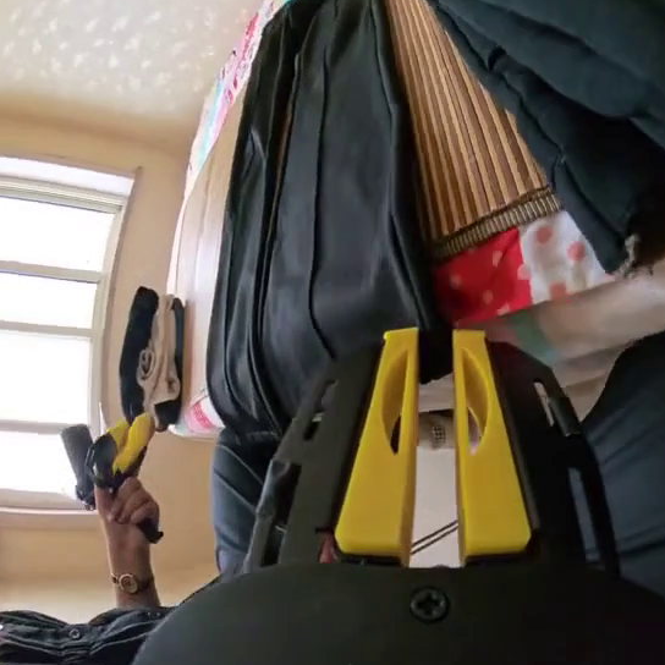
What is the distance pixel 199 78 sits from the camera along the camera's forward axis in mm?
1486

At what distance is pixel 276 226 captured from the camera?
38.3 cm

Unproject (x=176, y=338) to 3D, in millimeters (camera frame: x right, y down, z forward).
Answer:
(-466, 13, 991)

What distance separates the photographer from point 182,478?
5.559 feet

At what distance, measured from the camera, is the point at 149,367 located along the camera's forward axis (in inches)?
35.60

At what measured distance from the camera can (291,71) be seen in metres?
0.483

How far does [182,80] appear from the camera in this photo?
4.870 feet

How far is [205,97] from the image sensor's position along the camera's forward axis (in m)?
1.610

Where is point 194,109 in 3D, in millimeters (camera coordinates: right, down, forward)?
(-853, -1226, 1685)

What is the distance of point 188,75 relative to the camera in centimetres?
145.7

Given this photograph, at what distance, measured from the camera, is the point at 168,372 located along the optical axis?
0.919 meters

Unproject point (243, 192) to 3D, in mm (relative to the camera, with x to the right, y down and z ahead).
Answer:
(-152, -223, 537)

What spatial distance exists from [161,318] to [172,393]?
0.220 meters
